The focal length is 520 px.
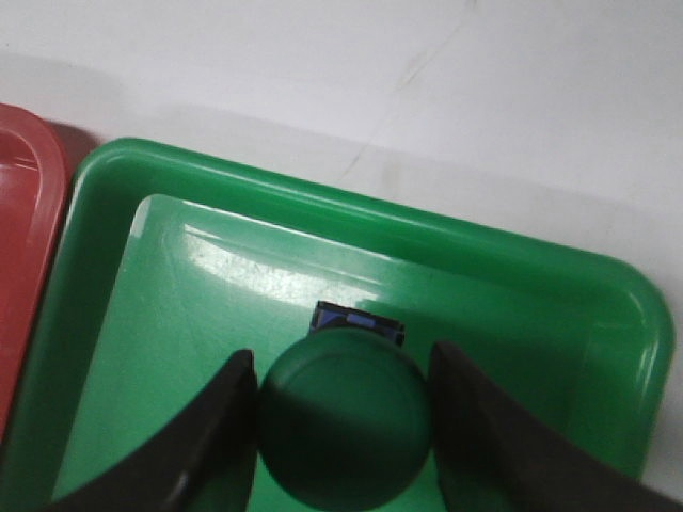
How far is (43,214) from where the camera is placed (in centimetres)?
22.6

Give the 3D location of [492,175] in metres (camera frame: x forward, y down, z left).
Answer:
(0.230, -0.030, -0.067)

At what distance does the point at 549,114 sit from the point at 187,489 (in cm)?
21.5

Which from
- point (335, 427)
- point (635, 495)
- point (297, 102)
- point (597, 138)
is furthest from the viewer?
point (297, 102)

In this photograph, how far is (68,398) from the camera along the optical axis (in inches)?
9.52

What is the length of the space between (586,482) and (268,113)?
0.215m

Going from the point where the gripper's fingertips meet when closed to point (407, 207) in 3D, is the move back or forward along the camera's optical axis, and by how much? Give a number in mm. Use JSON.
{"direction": "forward", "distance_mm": 93}

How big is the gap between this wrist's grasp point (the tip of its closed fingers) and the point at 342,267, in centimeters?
12.2

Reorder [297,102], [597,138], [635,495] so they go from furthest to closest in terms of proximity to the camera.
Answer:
[297,102] > [597,138] > [635,495]

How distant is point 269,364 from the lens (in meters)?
0.237

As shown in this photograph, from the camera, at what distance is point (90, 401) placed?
0.247 meters

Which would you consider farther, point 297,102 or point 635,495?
point 297,102

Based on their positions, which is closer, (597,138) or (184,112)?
(597,138)

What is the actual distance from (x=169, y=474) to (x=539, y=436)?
52 mm

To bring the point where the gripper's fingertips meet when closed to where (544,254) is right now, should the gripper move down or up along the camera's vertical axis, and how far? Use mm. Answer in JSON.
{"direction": "up", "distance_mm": 28}

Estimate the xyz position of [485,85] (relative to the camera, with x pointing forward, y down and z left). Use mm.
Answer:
(234, -70, -65)

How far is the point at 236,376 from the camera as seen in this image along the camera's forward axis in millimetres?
98

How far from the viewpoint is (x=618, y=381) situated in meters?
0.201

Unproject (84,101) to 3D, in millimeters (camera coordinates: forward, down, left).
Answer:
(265, -71, 127)

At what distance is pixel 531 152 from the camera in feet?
0.749

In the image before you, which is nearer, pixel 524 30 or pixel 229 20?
pixel 524 30

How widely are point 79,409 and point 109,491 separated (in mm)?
209

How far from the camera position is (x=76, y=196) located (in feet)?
0.752

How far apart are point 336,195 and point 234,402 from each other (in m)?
0.133

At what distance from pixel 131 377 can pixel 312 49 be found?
6.88 inches

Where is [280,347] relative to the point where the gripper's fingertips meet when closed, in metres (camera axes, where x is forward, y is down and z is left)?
(0.122, 0.015, 0.029)

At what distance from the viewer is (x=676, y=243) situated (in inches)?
8.53
